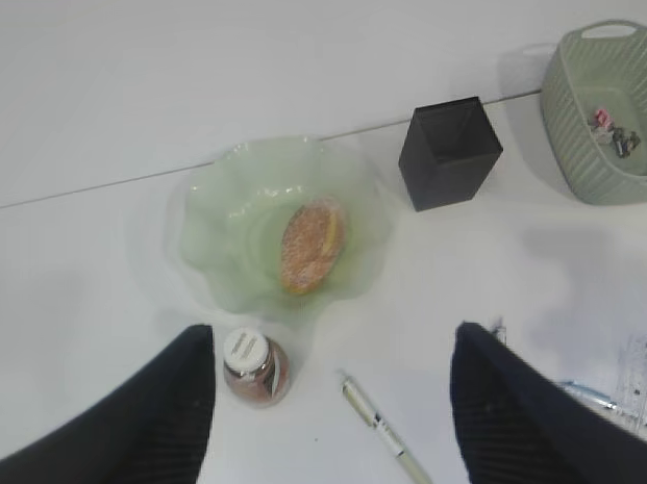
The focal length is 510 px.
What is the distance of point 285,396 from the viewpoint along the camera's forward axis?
0.516 m

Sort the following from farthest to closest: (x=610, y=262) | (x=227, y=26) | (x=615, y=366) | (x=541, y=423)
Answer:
(x=227, y=26) > (x=610, y=262) > (x=615, y=366) > (x=541, y=423)

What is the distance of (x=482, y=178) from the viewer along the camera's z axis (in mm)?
554

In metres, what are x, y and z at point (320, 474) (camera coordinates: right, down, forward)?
(-0.003, 0.217, 0.490)

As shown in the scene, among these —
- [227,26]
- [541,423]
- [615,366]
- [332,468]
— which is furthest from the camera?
[227,26]

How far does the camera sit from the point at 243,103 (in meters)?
0.657

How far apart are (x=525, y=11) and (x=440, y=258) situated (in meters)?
0.410

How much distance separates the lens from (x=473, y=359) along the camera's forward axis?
105mm

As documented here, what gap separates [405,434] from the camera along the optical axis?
504 millimetres

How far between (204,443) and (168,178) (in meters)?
0.536

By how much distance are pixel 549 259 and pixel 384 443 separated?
0.894ft

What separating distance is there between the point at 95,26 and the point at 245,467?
0.600 m

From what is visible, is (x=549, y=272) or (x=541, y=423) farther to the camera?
(x=549, y=272)

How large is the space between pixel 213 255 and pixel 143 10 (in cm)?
40.3

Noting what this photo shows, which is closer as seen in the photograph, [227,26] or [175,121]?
[175,121]

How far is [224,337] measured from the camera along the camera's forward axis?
53.8 centimetres

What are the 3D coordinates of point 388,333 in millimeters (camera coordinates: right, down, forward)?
(68, 96, 543)

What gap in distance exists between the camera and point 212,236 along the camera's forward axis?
0.550 meters

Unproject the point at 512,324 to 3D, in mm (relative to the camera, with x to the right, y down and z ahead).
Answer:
(200, 87, 549)

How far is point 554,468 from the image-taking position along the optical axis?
0.073 m

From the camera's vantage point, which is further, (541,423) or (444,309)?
(444,309)

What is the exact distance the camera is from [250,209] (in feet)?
1.932

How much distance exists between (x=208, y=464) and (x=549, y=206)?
464 mm
